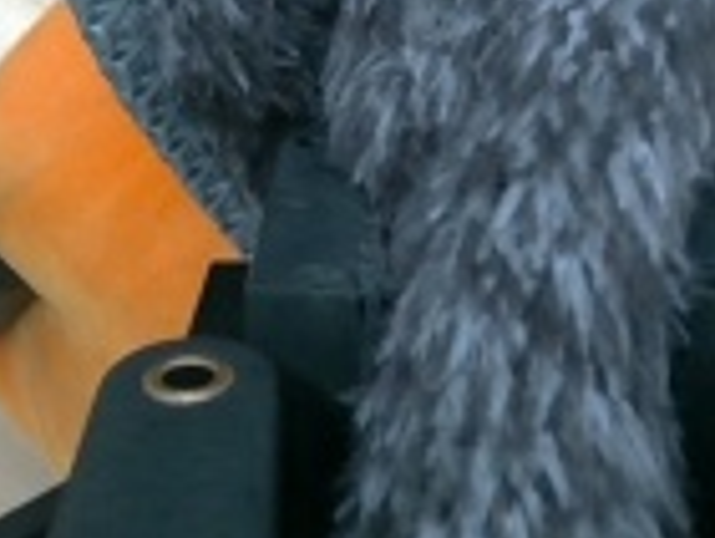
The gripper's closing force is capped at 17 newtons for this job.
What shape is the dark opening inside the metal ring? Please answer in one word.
Oval
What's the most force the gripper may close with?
17 newtons
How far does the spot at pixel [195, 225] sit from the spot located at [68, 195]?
~0.6 inches.
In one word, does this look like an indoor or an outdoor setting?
Indoors
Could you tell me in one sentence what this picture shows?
A blurry close-up shows shaggy grey, fur-like material beside dark parts, one with a metal-ringed hole, with a smooth orange area at the left.
